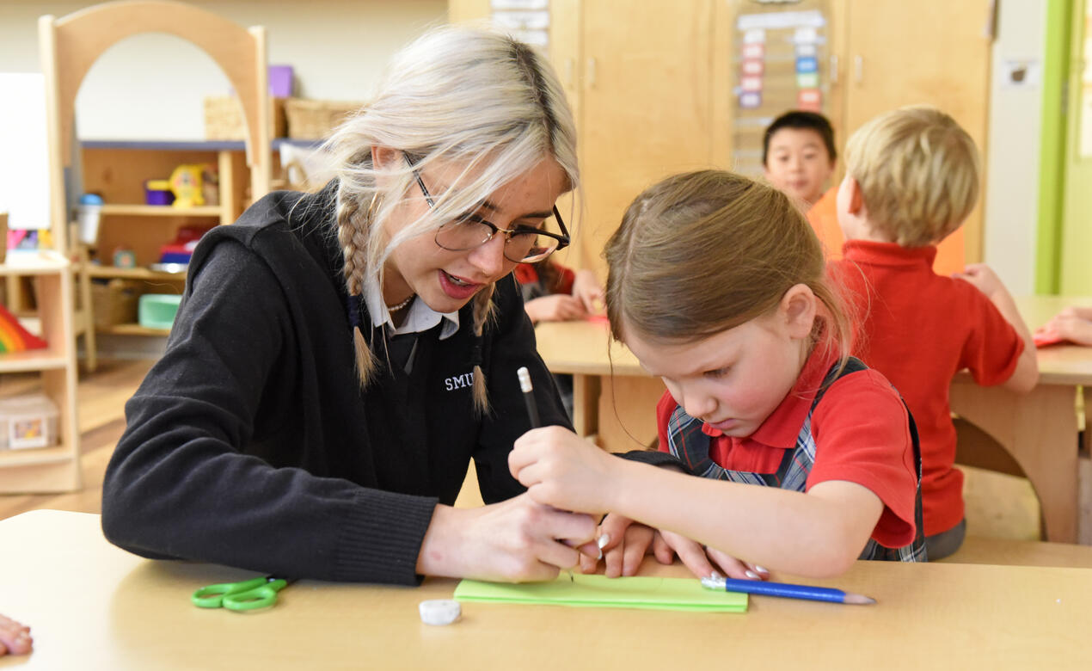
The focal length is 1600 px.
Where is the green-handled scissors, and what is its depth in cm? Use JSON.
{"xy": [241, 594], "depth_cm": 135.0}
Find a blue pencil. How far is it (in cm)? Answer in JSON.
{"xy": [784, 591], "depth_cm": 135.2}
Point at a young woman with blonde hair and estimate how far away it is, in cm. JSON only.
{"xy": [369, 347], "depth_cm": 168.0}
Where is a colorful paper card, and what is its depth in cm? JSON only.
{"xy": [606, 594], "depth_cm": 136.9}
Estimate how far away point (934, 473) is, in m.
2.219
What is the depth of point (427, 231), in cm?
159.6
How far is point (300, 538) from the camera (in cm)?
135.0
